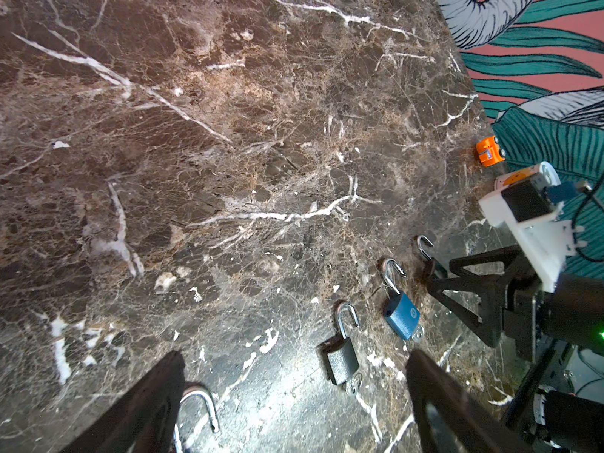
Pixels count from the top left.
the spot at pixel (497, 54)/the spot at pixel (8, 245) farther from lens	spot at pixel (497, 54)
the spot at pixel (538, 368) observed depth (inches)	16.4
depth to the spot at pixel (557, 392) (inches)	14.8
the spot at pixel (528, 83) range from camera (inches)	19.9
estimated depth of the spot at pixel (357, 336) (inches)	10.8
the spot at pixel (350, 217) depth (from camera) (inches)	11.7
